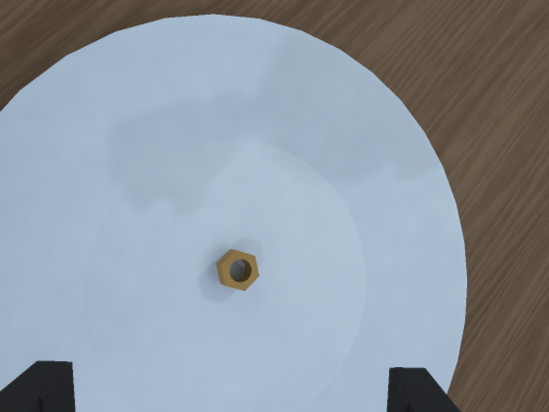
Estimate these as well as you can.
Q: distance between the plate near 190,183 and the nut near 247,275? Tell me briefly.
Estimated: 4.8 cm.
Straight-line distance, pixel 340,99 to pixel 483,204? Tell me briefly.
Close to 12.0 cm.
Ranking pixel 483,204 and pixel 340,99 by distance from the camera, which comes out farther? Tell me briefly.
Probably pixel 483,204.
